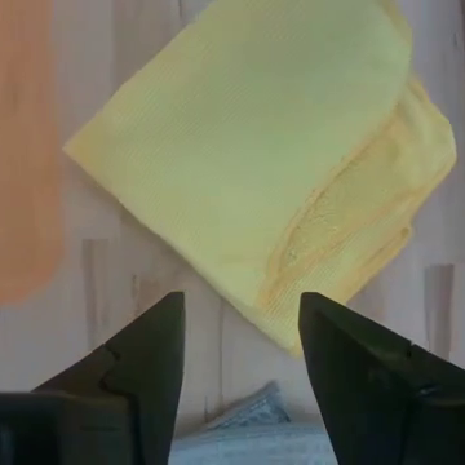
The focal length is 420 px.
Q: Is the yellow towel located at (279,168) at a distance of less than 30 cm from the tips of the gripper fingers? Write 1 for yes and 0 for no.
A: 1
